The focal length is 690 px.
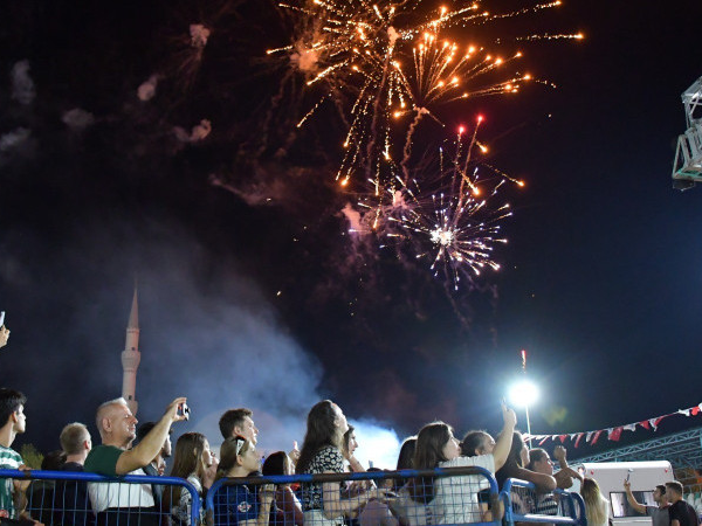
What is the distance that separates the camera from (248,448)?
5.13 m

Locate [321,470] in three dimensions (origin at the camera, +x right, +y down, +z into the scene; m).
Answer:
(-0.21, 1.41, 4.73)

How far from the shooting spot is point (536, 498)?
5589 mm

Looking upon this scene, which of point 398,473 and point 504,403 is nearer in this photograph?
point 398,473

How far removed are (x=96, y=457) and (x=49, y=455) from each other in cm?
224

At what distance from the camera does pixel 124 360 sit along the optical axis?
41.0 metres

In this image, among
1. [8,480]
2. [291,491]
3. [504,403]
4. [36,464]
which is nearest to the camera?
[8,480]

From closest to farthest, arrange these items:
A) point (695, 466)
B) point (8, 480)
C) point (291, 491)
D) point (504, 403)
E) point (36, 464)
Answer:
point (8, 480), point (291, 491), point (504, 403), point (695, 466), point (36, 464)

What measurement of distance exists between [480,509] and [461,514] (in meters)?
0.15

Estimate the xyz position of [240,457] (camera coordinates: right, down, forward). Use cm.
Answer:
(-81, 143, 505)

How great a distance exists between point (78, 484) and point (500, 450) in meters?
2.95

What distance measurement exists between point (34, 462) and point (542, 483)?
1621 inches

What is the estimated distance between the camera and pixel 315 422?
4970 mm

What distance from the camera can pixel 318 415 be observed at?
4.96m

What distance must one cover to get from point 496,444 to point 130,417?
2.66 meters

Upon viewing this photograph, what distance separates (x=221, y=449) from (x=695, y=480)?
36.7 metres

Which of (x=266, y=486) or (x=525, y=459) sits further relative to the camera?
(x=525, y=459)

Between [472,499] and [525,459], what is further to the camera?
[525,459]

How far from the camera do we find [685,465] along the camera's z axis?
28.0 m

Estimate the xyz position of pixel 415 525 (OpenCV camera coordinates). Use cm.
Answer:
(43, 176, 468)

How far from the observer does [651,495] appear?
1582cm

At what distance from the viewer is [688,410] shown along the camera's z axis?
75.8 ft

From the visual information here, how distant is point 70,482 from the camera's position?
416 cm
